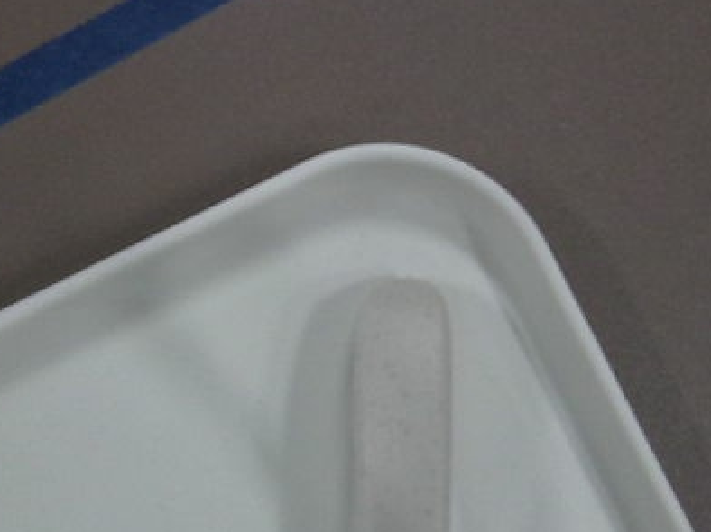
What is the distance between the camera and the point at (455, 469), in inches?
6.4
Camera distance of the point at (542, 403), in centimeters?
16.4
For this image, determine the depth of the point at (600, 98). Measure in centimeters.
17.3
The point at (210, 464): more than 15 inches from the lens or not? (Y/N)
N
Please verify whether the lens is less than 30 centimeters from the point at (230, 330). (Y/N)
Y
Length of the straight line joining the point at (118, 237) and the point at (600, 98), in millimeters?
100
